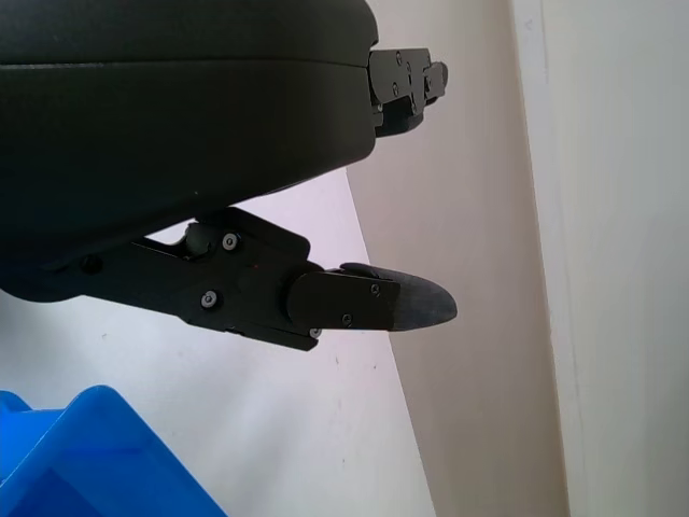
> Quick one: depth of the spot at pixel (466, 68) in inches?
About 17.2 inches
> Tell me how far it is between the spot at pixel (32, 467) and the spot at pixel (466, 68). Use inches.
About 18.2 inches
> Tell me which of the spot at pixel (506, 82) and the spot at pixel (37, 373) is more distant from the lens.
The spot at pixel (506, 82)
> Which is closer: the spot at pixel (32, 339), the spot at pixel (676, 301)?
The spot at pixel (32, 339)
> Quick one: depth of the spot at pixel (32, 467) in inches?
About 4.7 inches
